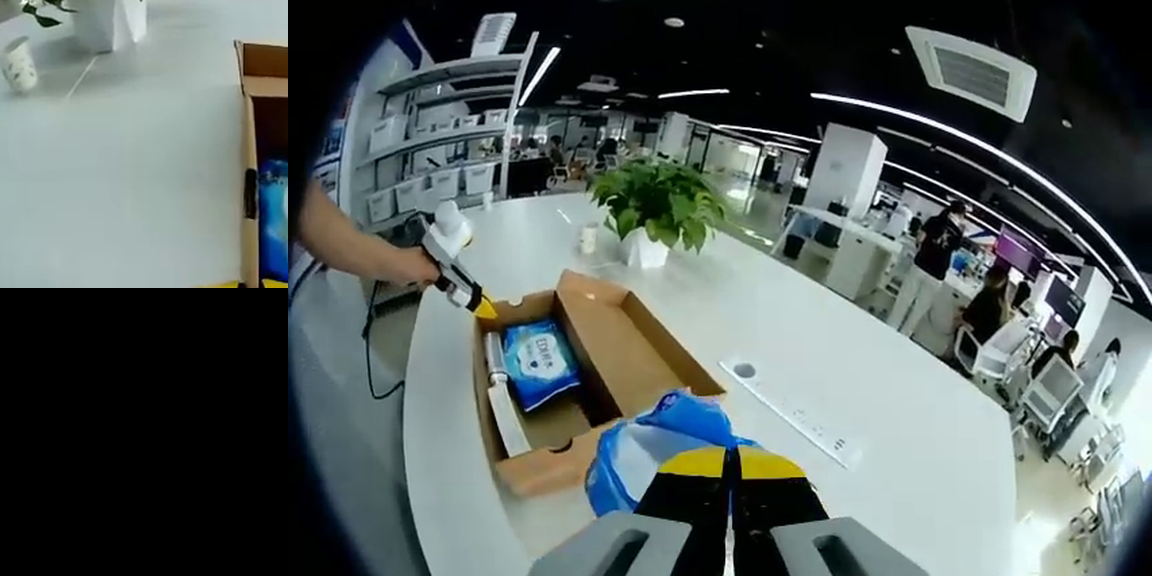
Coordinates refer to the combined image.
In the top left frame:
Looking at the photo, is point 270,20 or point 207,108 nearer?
point 207,108

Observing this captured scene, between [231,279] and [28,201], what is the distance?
0.728 feet

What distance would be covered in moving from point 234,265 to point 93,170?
0.169 m

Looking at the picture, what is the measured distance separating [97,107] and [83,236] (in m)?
0.179

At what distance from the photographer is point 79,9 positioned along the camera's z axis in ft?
1.327

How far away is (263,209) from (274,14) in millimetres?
499

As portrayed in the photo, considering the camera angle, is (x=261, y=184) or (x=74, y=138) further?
(x=74, y=138)

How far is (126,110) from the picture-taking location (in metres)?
0.335

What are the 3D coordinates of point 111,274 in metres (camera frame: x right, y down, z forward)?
(-0.033, 0.100, 0.198)

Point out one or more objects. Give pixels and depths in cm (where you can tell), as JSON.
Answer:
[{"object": "wide white counter", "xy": [65, 216], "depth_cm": 24.9}, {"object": "paper cup", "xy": [20, 64]}]

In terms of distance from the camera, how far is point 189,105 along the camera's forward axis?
12.37 inches

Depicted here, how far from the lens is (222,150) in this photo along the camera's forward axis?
25.3cm

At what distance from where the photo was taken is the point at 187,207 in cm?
22.1

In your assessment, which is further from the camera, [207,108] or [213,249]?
[207,108]

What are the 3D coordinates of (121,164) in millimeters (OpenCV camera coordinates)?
(-23, 21, 274)

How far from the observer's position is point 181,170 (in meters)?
0.250

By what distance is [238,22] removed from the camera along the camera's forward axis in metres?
0.474

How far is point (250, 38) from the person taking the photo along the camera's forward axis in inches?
16.25
